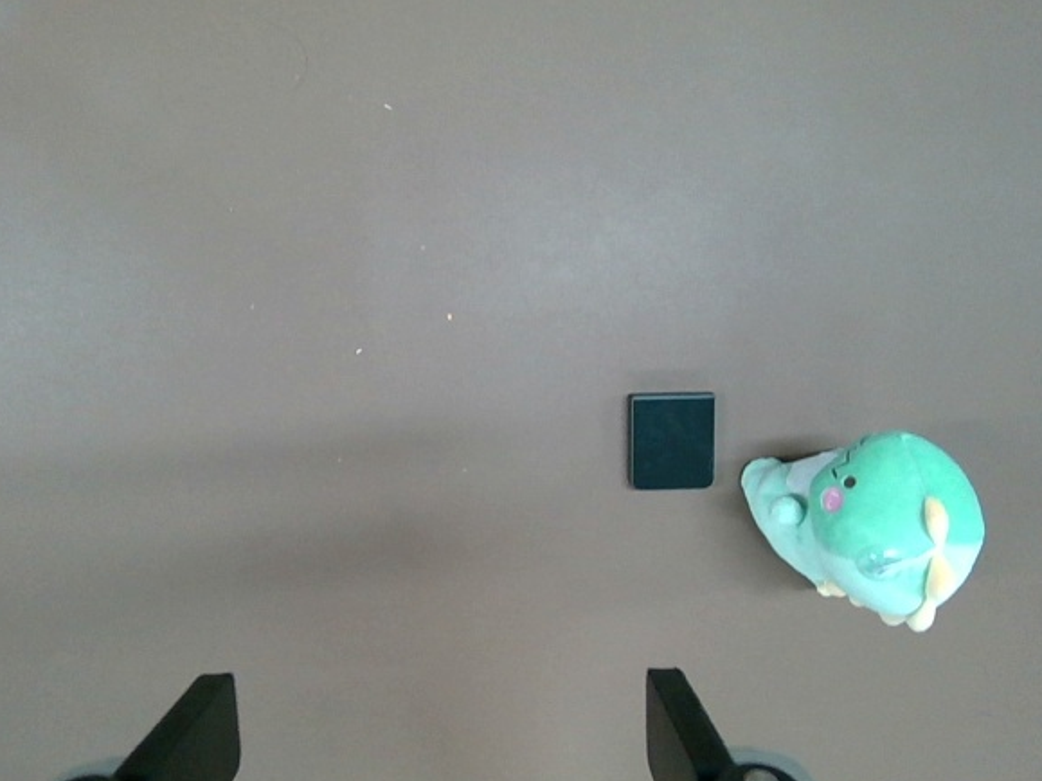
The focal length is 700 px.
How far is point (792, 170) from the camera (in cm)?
56.8
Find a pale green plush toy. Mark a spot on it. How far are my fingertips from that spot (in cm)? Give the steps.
Where the fingertips would meet: at (442, 684), depth ≈ 16.4 cm
Pale green plush toy: at (877, 519), depth ≈ 44.7 cm
Forward = object depth − fingertip depth = 44.7 − 16.4 = 28.3 cm
Right of the fingertips ≈ 26.2 cm
Down from the fingertips ≈ -0.3 cm
Distance = √(forward² + right² + down²) = √(28.3² + 26.2² + (-0.3)²) = 38.6 cm
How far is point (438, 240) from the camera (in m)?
0.58
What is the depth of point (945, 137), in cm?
56.1
